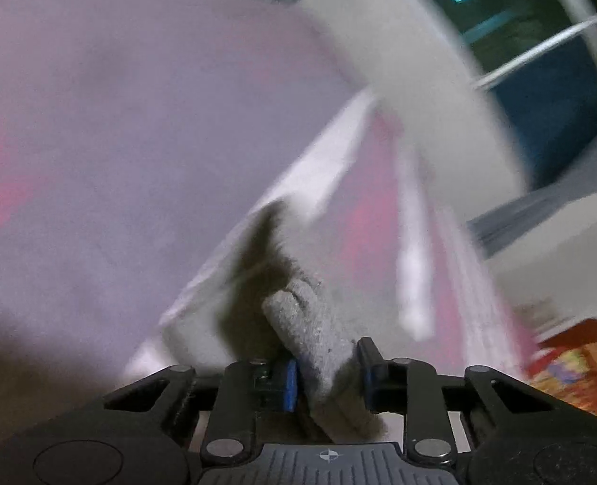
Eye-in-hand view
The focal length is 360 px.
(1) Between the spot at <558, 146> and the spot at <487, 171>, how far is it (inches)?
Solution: approx. 21.1 in
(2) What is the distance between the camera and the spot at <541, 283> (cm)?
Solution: approx. 191.0 cm
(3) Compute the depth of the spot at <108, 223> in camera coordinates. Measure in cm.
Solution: approx. 14.9 cm
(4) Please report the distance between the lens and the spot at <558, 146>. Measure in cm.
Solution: approx. 172.7 cm
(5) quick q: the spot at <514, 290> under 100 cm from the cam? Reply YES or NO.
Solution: NO
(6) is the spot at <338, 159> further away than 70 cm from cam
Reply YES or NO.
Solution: NO
